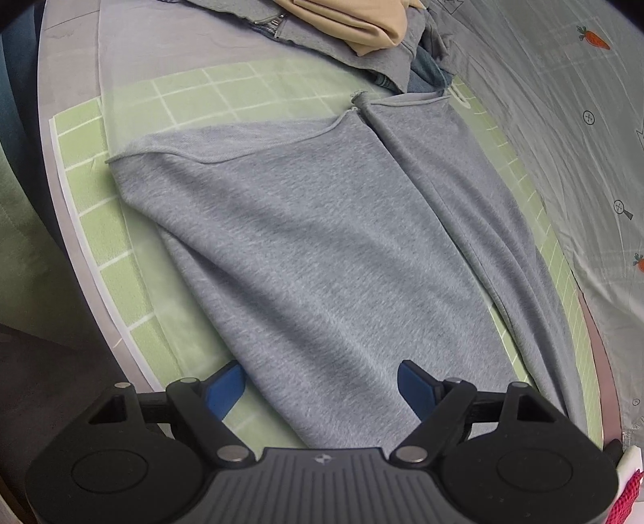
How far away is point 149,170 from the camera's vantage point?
0.467 feet

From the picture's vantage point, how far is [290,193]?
20.5 centimetres

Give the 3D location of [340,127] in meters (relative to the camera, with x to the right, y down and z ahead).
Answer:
(0.016, -0.121, 0.249)

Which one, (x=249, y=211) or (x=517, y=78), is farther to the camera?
(x=517, y=78)

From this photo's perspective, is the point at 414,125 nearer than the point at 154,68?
No

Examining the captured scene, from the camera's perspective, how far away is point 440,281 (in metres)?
0.244

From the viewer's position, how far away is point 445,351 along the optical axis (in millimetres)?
227

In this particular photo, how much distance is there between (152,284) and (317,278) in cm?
10.1

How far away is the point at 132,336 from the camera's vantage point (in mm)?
130

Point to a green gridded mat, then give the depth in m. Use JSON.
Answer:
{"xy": [95, 225], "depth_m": 0.136}

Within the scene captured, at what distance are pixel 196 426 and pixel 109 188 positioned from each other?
155 millimetres

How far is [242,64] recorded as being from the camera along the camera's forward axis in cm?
23.2

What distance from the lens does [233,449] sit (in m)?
0.057

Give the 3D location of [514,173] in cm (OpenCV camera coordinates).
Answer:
(36.2, -17.7, 46.7)

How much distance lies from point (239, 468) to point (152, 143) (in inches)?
7.40

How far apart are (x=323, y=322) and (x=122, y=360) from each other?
11.3 centimetres

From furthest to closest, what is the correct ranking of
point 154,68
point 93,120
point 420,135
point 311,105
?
point 420,135 > point 311,105 > point 154,68 > point 93,120

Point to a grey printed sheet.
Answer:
(566, 120)

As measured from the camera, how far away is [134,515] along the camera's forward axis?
31 millimetres
